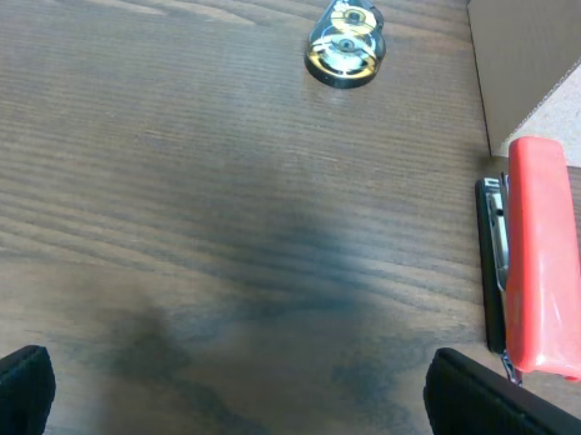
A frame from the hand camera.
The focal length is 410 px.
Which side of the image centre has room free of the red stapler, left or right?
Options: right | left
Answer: left
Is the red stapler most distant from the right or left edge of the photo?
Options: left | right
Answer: left
